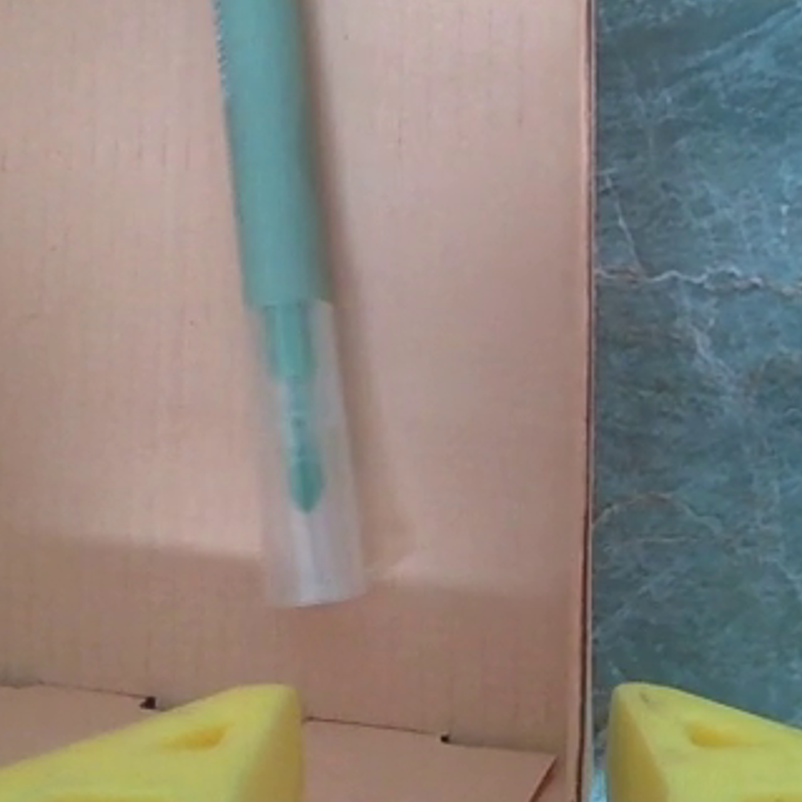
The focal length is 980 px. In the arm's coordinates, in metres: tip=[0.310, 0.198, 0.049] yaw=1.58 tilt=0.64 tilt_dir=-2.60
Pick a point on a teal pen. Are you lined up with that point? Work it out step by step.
Teal pen: pixel (266, 194)
Spot straight below the gripper: (539, 663)
Gap right in the picture ~ -0.033 m
Gap up in the picture ~ 0.059 m
Picture right, in the arm's axes = (cos(yaw), sin(yaw)) = (cos(1.58), sin(1.58)) = (-0.009, 1.000)
Picture up, in the arm's axes = (-sin(yaw), cos(yaw)) = (-1.000, -0.009)
Move = gap right * picture right + gap up * picture up = -0.033 * (-0.009, 1.000) + 0.059 * (-1.000, -0.009) = (-0.059, -0.034) m
New position = tip + move = (0.310, 0.198) + (-0.059, -0.034) = (0.251, 0.164) m
Length of the move = sqrt((-0.059)**2 + (-0.034)**2) = 0.068 m
Lined up (within 0.02 m)? 0.068 >= 0.02, so no
